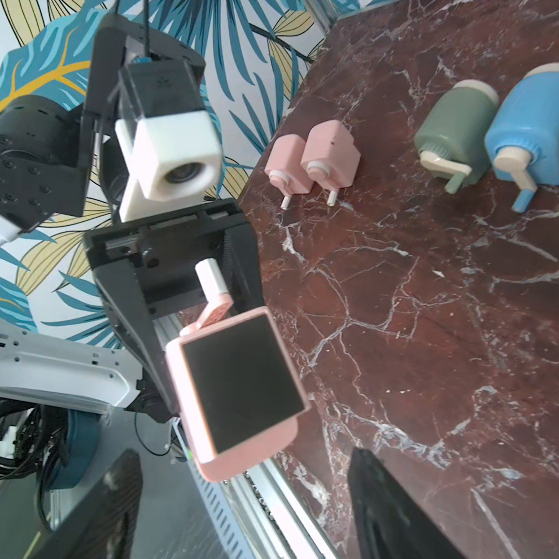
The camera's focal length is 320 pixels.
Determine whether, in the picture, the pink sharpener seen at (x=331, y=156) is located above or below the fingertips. above
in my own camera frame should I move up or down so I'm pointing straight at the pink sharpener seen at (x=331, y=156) up
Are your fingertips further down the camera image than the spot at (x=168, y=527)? no
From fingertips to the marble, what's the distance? roughly 31.8 centimetres
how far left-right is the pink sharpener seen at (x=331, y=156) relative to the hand 12.3 centimetres right
